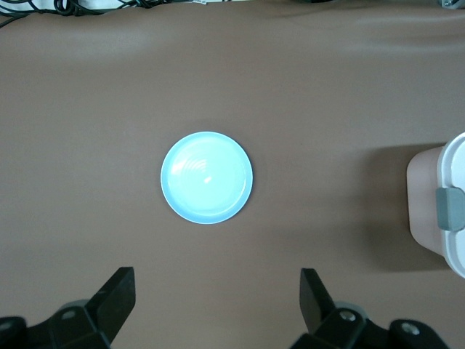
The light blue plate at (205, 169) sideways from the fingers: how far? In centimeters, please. left 4.9
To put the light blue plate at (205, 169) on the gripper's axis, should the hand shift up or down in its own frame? up
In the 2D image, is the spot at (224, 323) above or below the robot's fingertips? Below.
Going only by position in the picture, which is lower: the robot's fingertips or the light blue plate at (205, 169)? The robot's fingertips.
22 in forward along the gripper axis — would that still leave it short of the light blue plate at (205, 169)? No.
